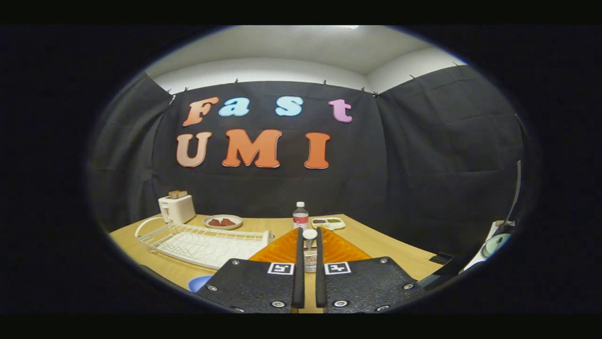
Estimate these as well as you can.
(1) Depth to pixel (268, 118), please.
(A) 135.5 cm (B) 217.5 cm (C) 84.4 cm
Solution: (C) 84.4 cm
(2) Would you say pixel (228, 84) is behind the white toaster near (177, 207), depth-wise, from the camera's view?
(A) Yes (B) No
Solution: (A) Yes
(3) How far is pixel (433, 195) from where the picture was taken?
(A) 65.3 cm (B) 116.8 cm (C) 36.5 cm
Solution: (A) 65.3 cm
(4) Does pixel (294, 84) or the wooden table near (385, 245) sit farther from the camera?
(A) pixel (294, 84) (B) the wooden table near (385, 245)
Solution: (A) pixel (294, 84)
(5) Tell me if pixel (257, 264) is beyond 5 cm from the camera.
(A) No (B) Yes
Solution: (B) Yes
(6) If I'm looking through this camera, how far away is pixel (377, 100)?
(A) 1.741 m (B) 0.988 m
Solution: (B) 0.988 m
